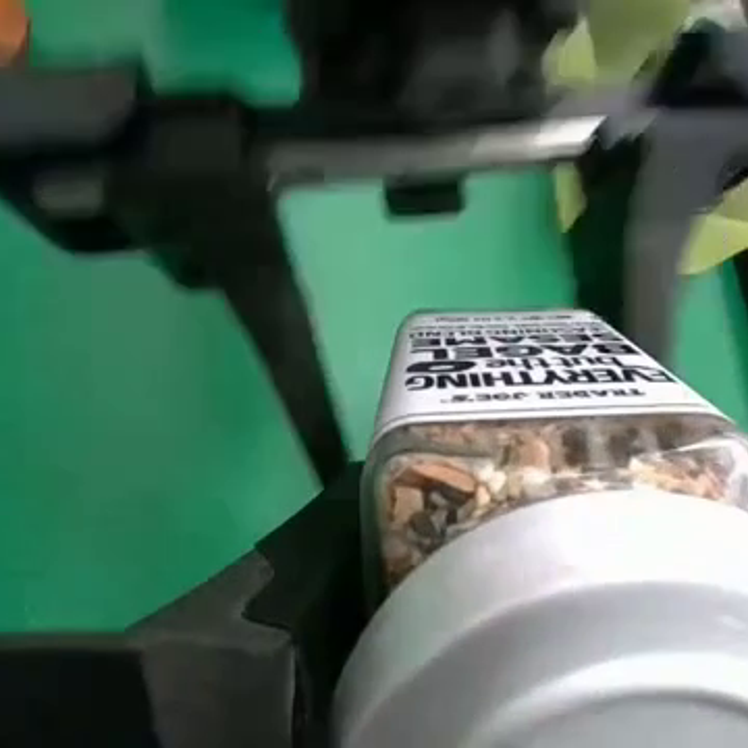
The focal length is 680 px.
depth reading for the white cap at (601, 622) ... 5.7 cm
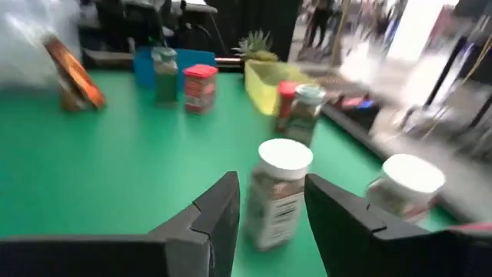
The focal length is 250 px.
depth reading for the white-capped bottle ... 21.1 cm
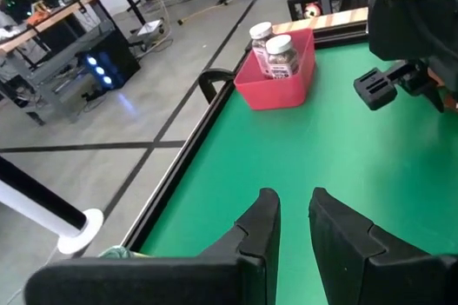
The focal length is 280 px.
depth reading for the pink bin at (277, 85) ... 49.9 cm
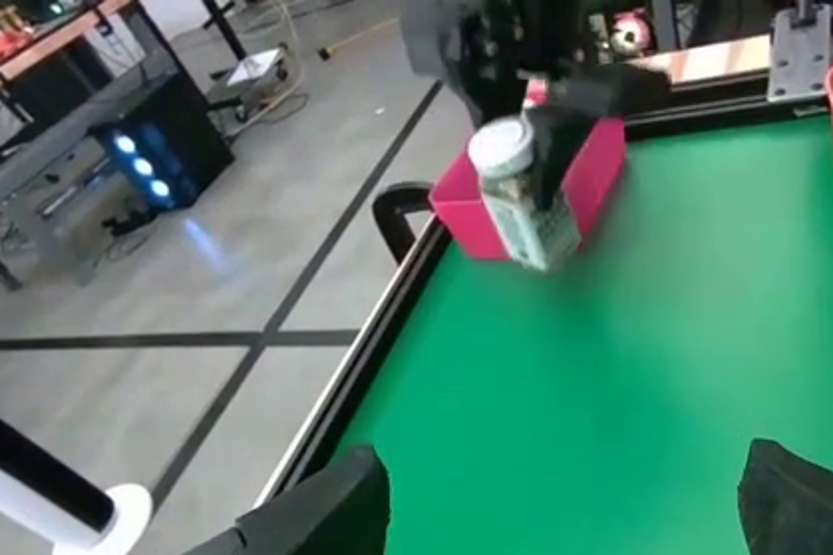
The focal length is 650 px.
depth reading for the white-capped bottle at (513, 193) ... 42.1 cm
